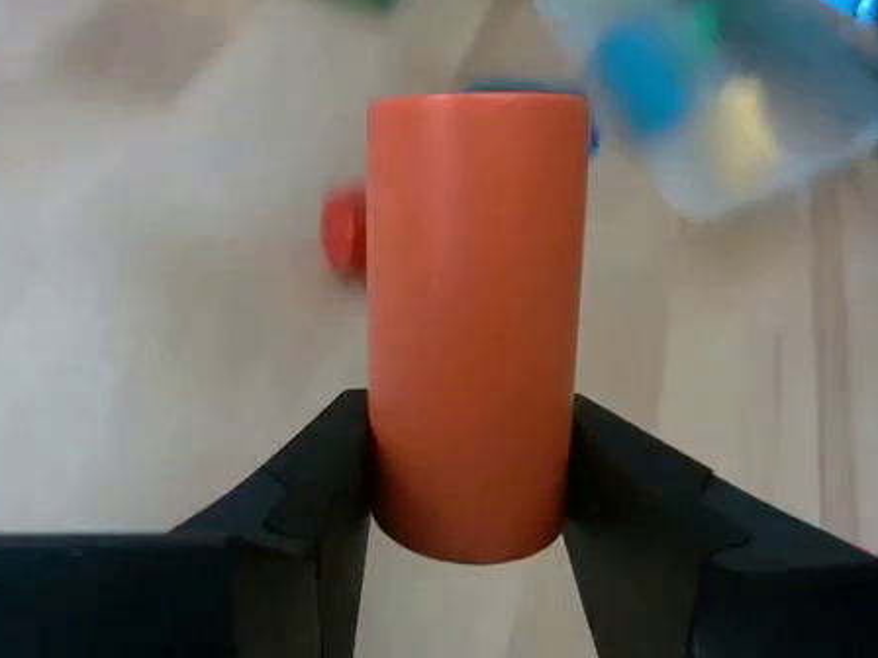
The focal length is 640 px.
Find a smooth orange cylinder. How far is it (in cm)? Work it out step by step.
Pixel: (477, 316)
Edge pixels: (466, 560), (480, 95)
Apparent size = sqrt((480 - 466)^2 + (560 - 95)^2) = 465 px
True size: about 5.8 cm
Depth = focal length * true size / apparent size = 640 * 5.8 / 465 = 8.0 cm
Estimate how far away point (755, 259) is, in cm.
34.4
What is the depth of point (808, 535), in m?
0.060
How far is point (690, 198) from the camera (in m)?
0.328
